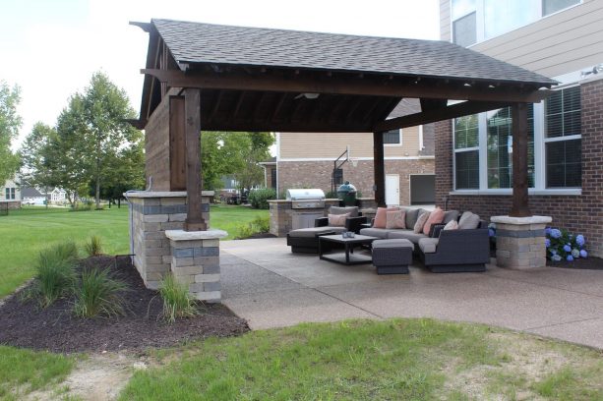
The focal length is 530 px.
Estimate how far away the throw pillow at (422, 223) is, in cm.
949.2
